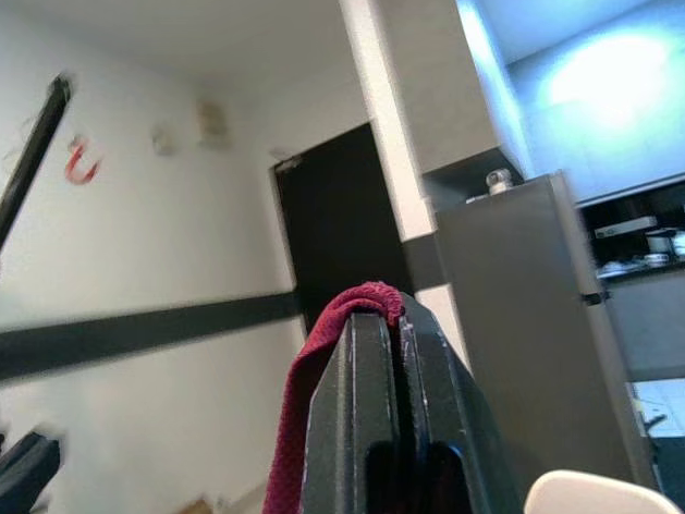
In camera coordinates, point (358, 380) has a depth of 2.9 in.
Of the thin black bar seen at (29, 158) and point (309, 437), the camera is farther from the thin black bar seen at (29, 158).
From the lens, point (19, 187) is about 45.2 in away.
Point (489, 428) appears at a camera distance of 2.6 in.
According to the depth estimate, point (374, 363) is 3.1 in from the camera.
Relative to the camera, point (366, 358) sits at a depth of 3.1 in.
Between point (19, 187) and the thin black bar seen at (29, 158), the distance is 3.3 in.
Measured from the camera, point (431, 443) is 2.6 in away.
